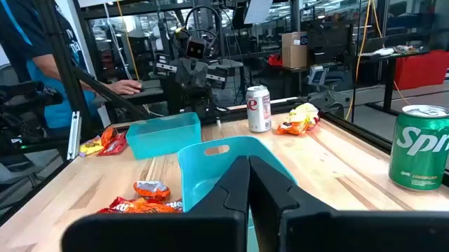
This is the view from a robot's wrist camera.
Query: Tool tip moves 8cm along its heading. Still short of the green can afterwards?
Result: Yes.
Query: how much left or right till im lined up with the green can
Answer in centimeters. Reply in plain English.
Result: Around 25.9cm right.
